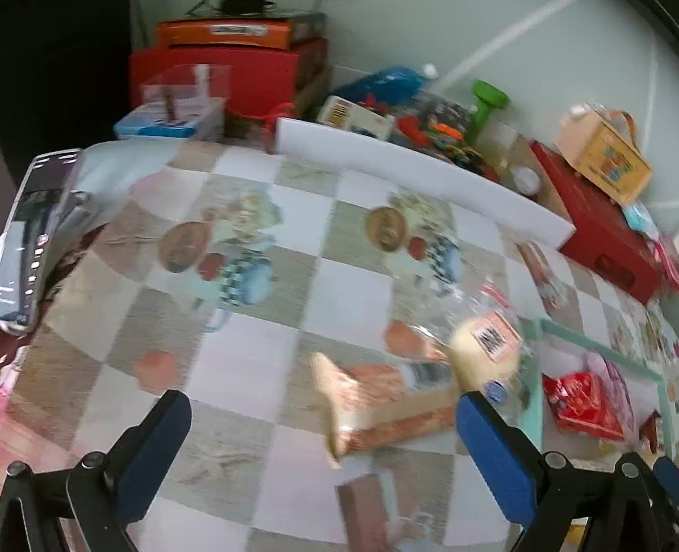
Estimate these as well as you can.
the spot at x=359, y=457 depth: 16.7 centimeters
white foam strip position in the image: x=425, y=177
orange biscuit packet (x, y): x=389, y=403
the spot at x=548, y=195 z distance from camera: 41.8 centimeters
